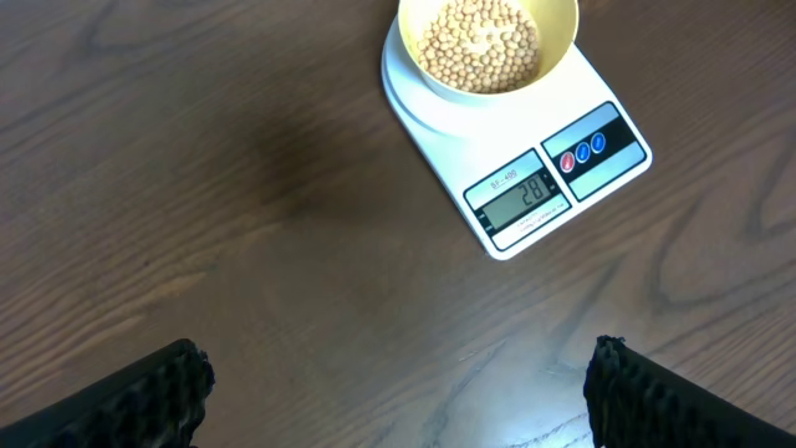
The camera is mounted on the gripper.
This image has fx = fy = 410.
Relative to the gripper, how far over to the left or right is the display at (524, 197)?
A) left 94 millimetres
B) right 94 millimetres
B

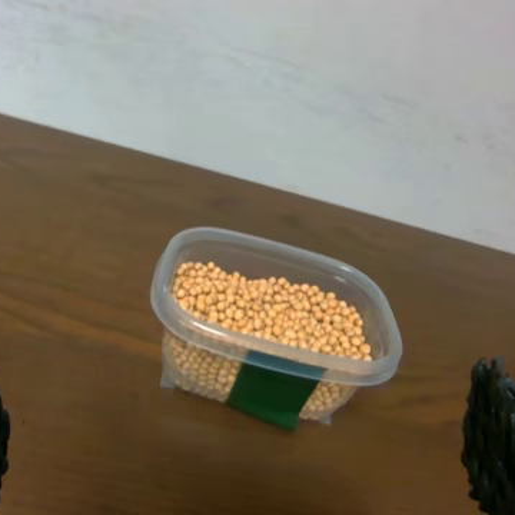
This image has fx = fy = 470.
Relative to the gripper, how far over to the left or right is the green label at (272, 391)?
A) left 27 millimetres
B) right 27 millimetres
B

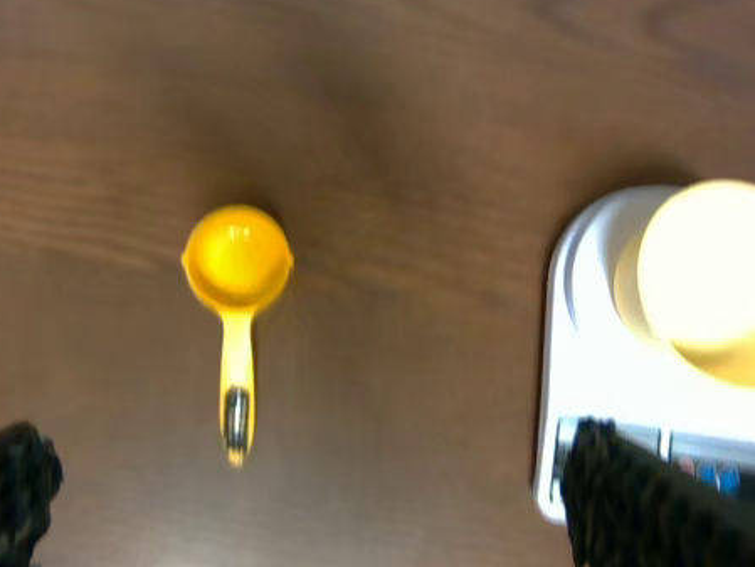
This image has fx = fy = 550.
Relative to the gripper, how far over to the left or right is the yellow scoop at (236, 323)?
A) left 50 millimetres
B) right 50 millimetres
A

